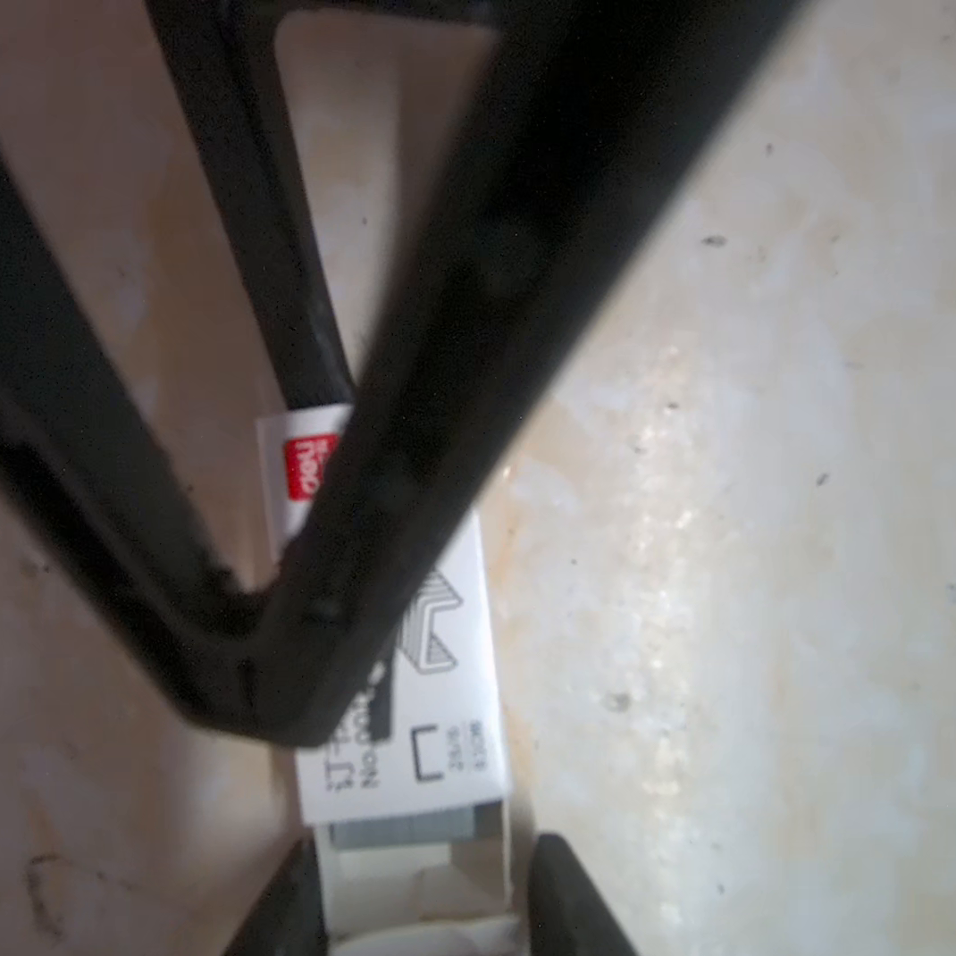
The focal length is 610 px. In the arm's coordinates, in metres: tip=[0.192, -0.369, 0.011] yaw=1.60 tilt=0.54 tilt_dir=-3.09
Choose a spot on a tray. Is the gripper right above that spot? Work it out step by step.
Tray: at (396, 892)
Going straight down, the gripper lands at: (426, 877)
Gap right in the picture: about -0.004 m
Gap up in the picture: about -0.002 m
Picture right, in the arm's axes = (cos(yaw), sin(yaw)) = (cos(1.60), sin(1.60)) = (-0.029, 1.000)
Picture up, in the arm's axes = (-sin(yaw), cos(yaw)) = (-1.000, -0.029)
Move = gap right * picture right + gap up * picture up = -0.004 * (-0.029, 1.000) + (-0.002) * (-1.000, -0.029) = (0.002, -0.004) m
Target = tip + move = (0.192, -0.369) + (0.002, -0.004) = (0.194, -0.373) m
Length of the move = sqrt(0.002^2 + (-0.004)^2) = 0.004 m
Lined up (within 0.02 m)? 0.004 < 0.02, so yes
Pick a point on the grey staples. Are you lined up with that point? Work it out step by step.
Grey staples: at (400, 827)
Going straight down, the gripper lands at: (426, 877)
Gap right in the picture: about -0.004 m
Gap up in the picture: about 0.008 m
Picture right, in the arm's axes = (cos(yaw), sin(yaw)) = (cos(1.60), sin(1.60)) = (-0.029, 1.000)
Picture up, in the arm's axes = (-sin(yaw), cos(yaw)) = (-1.000, -0.029)
Move = gap right * picture right + gap up * picture up = -0.004 * (-0.029, 1.000) + 0.008 * (-1.000, -0.029) = (-0.008, -0.004) m
Target = tip + move = (0.192, -0.369) + (-0.008, -0.004) = (0.184, -0.373) m
Length of the move = sqrt((-0.008)^2 + (-0.004)^2) = 0.009 m
Lined up (within 0.02 m)? 0.009 < 0.02, so yes
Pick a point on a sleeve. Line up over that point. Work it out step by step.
Sleeve: at (474, 595)
Going straight down, the gripper lands at: (426, 877)
Gap right in the picture: about 0.007 m
Gap up in the picture: about 0.041 m
Picture right, in the arm's axes = (cos(yaw), sin(yaw)) = (cos(1.60), sin(1.60)) = (-0.029, 1.000)
Picture up, in the arm's axes = (-sin(yaw), cos(yaw)) = (-1.000, -0.029)
Move = gap right * picture right + gap up * picture up = 0.007 * (-0.029, 1.000) + 0.041 * (-1.000, -0.029) = (-0.041, 0.006) m
Target = tip + move = (0.192, -0.369) + (-0.041, 0.006) = (0.151, -0.363) m
Length of the move = sqrt((-0.041)^2 + 0.006^2) = 0.041 m
Already lined up (within 0.02 m)? 0.041 >= 0.02, so no
